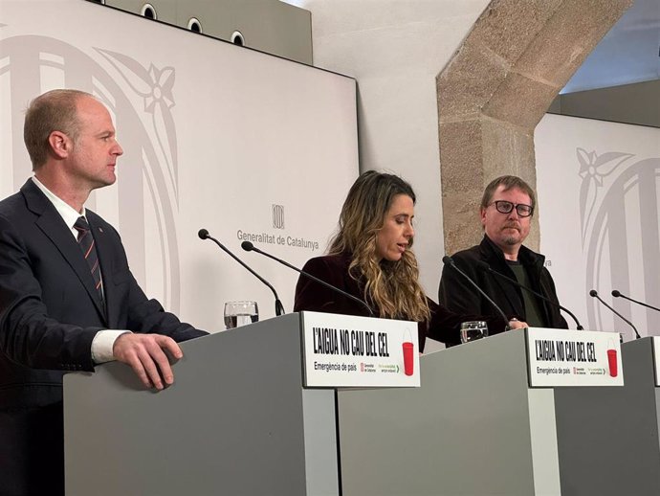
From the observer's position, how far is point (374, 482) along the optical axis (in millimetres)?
3189

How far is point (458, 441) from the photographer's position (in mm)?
3168

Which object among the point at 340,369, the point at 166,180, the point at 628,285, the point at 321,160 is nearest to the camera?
the point at 340,369

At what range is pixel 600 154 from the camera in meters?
7.72

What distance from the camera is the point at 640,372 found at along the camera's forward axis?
3992mm

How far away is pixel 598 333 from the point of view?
3.27 metres

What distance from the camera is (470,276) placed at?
4711mm

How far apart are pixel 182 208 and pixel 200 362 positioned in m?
3.09

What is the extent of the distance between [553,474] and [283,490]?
1.19m

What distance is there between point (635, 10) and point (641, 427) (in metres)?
5.75

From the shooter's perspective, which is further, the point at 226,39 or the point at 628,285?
the point at 628,285

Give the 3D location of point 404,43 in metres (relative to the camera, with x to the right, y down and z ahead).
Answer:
(0.43, -1.19, 6.70)

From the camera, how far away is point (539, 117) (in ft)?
22.9

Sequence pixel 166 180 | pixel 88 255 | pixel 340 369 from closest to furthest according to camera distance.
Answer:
pixel 340 369, pixel 88 255, pixel 166 180

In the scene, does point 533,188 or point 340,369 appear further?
point 533,188

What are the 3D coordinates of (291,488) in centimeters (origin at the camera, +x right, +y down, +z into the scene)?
(-7, 45, 212)

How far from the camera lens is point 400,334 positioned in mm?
2523

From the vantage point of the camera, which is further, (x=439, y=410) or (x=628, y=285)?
(x=628, y=285)

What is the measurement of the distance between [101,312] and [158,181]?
2.46 m

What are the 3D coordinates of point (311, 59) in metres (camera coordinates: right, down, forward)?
(-0.11, -1.13, 6.88)

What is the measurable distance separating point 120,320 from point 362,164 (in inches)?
158

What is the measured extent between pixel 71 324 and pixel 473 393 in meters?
1.15

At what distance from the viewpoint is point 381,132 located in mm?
6723
